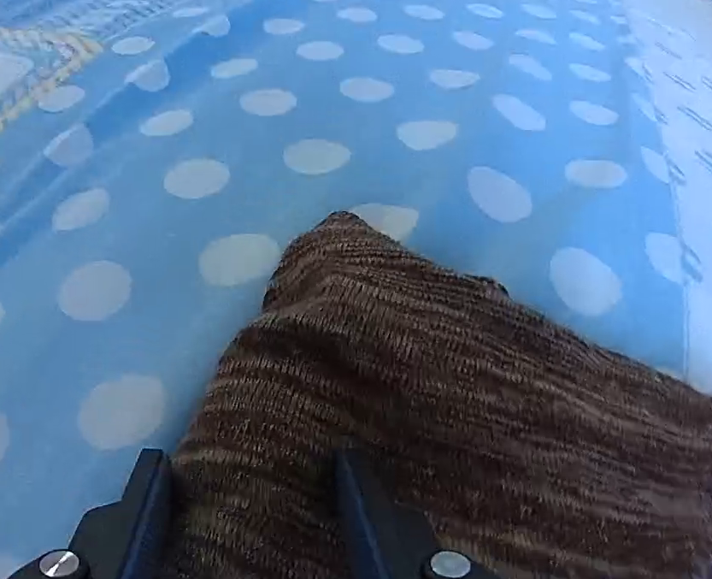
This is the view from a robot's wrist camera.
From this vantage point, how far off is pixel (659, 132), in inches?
10.9 in
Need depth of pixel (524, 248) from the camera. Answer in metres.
0.200 m
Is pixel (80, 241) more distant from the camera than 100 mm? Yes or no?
yes
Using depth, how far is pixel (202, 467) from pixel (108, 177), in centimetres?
17.8 cm
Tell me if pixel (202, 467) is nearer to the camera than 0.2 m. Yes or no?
yes
